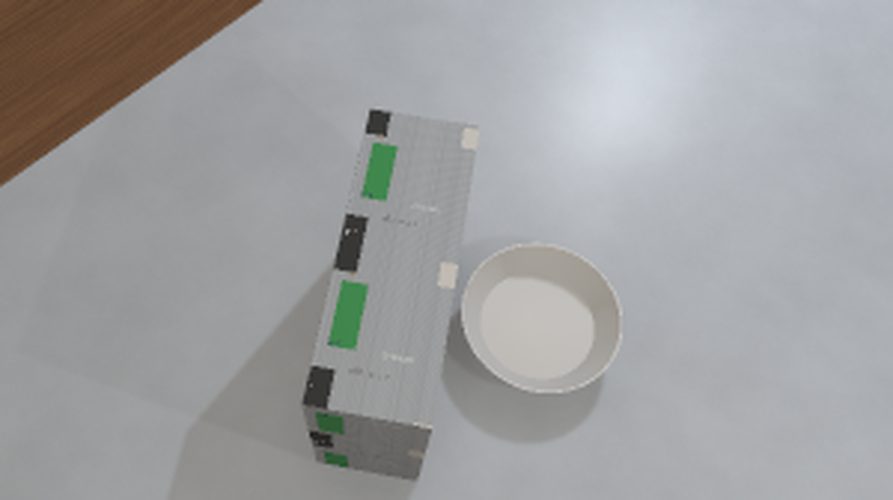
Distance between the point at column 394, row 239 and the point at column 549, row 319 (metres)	0.18
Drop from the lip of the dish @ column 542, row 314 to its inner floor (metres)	0.02
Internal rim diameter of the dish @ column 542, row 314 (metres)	0.11
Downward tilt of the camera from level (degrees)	63
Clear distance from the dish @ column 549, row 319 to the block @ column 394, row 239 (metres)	0.01
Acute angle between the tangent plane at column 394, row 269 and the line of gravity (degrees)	90
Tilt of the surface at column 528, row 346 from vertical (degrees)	90
